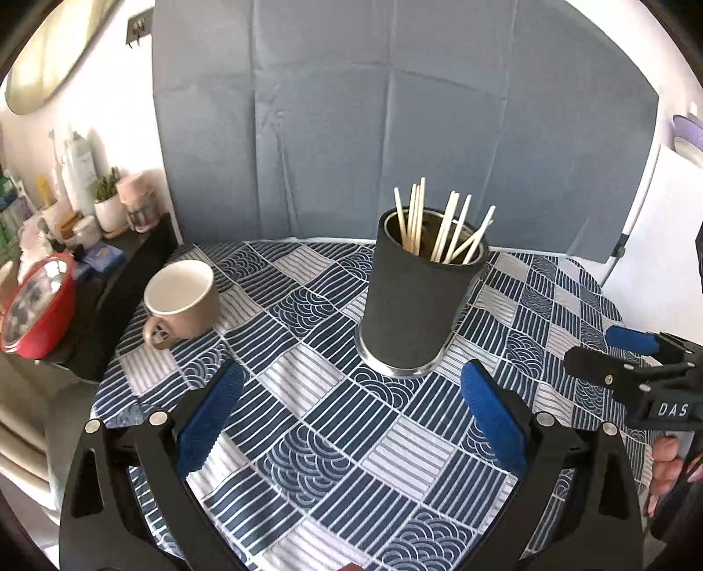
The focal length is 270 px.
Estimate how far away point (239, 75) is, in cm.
28.7
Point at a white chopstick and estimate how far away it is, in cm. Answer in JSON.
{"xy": [457, 230], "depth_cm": 25.9}
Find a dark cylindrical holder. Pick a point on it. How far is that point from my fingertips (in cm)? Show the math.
Where the fingertips would meet: pixel (349, 356), depth ≈ 13.1 cm
Dark cylindrical holder: pixel (416, 298), depth ≈ 23.1 cm
Ahead = object depth - fingertip depth = 23.1 - 13.1 = 10.0 cm
Right of the fingertips ≈ 5.8 cm
Down from the fingertips ≈ -2.4 cm
Total distance = √(ahead² + right² + down²) = √(10.0² + 5.8² + (-2.4)²) = 11.8 cm
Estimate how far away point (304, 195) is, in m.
0.44
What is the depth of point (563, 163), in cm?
38.8
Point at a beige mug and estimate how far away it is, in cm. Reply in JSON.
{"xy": [181, 298], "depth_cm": 32.0}
